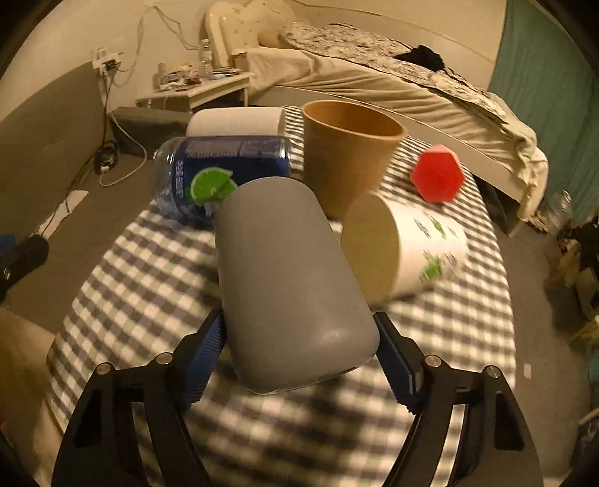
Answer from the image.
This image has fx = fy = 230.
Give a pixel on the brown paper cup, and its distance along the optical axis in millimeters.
[350, 149], 146 mm
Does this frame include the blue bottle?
yep
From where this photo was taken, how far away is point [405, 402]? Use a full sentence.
The camera's distance to point [405, 402] comes out to 63 mm.
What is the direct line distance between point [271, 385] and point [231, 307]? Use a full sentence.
The real-world distance between point [271, 385] and point [231, 307] is approximately 39 mm.
